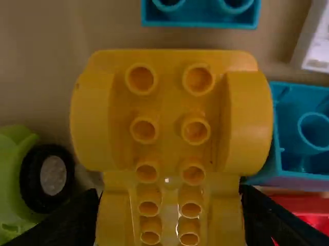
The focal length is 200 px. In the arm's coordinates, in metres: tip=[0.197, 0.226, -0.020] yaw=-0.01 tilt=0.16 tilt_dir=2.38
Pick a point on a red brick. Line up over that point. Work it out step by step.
Red brick: pixel (307, 205)
Spot straight below the gripper: (169, 197)
Error right in the picture ~ 0.062 m
Error up in the picture ~ 0.000 m
Picture right, in the arm's axes = (cos(yaw), sin(yaw)) = (cos(-0.01), sin(-0.01)) = (1.000, -0.010)
Picture up, in the arm's axes = (-sin(yaw), cos(yaw)) = (0.010, 1.000)
Move = error right * picture right + error up * picture up = 0.062 * (1.000, -0.010) + 0.000 * (0.010, 1.000) = (0.062, -0.001) m
Target = tip + move = (0.197, 0.226) + (0.062, -0.001) = (0.259, 0.225) m
Distance to move = sqrt(0.062**2 + (-0.001)**2) = 0.062 m
Lined up to begin with (within 0.02 m)? 0.062 >= 0.02, so no
